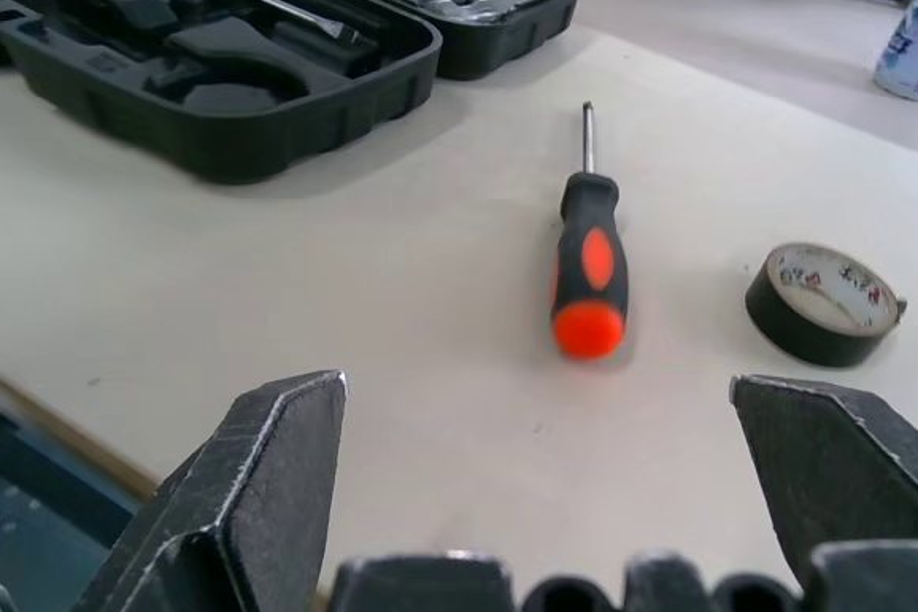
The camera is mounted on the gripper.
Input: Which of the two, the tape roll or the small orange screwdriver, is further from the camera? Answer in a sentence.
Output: Out of the tape roll and the small orange screwdriver, the one further from the camera is the tape roll.
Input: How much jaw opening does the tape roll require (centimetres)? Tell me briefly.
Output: For the tape roll, the width is 4.8 centimetres.
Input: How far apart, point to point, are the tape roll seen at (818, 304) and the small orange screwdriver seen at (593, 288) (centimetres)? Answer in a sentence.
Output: The straight-line distance between the tape roll seen at (818, 304) and the small orange screwdriver seen at (593, 288) is 9.9 centimetres.
